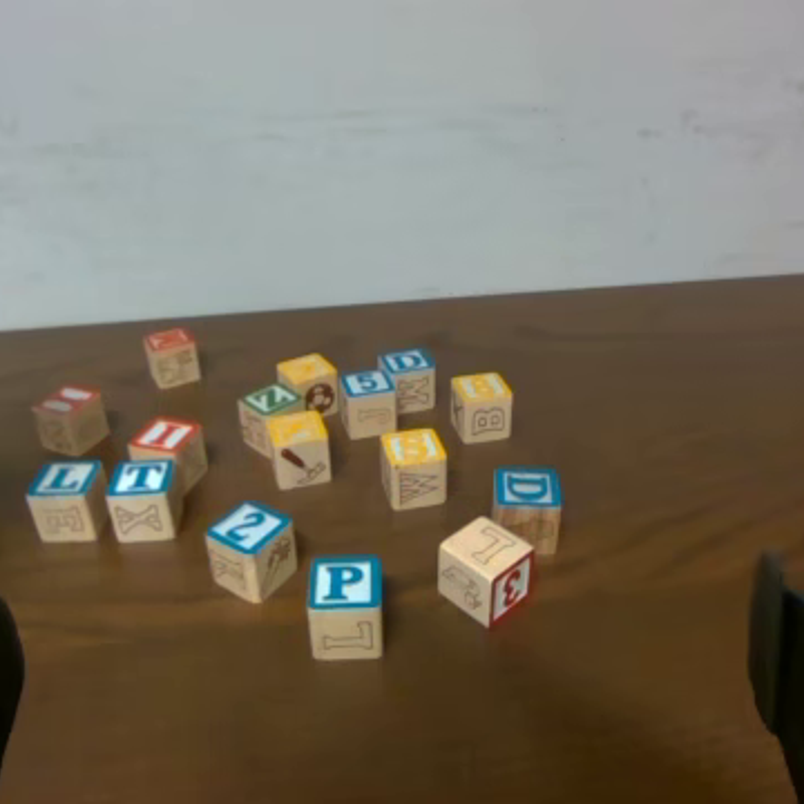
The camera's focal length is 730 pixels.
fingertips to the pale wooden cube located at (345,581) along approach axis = 170 mm
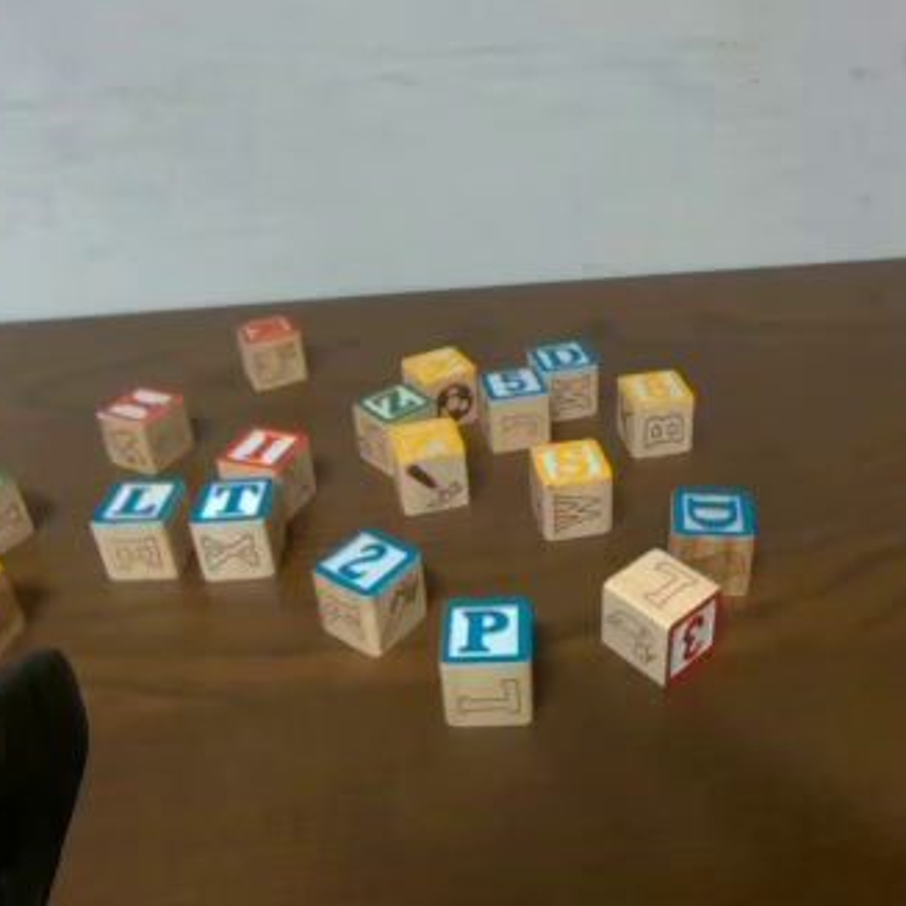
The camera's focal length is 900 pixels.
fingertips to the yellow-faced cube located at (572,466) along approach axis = 264 mm
